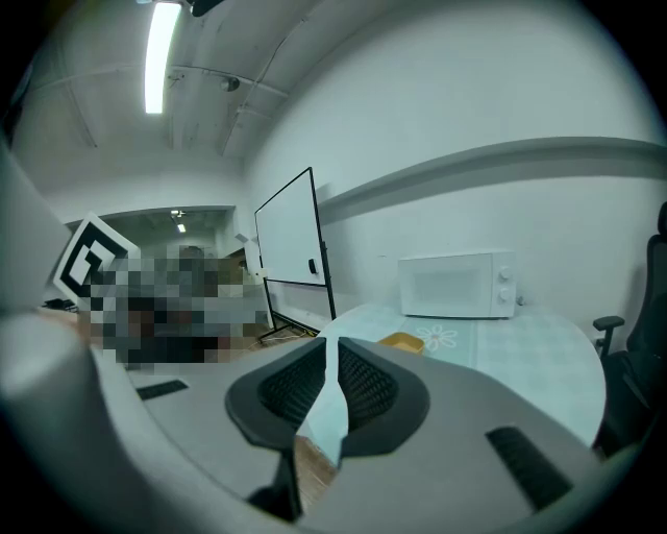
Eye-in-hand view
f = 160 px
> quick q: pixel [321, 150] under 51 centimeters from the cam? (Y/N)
N
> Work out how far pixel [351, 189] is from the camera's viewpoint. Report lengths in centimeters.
101.9 centimeters, roughly.
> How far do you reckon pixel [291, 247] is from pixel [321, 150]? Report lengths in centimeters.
87.3 centimeters or so.
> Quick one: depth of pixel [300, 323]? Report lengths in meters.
Somewhere near 2.033 meters.
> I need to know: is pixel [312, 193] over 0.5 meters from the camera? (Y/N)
Y
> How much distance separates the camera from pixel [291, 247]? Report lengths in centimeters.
I'd say 137.1 centimeters.
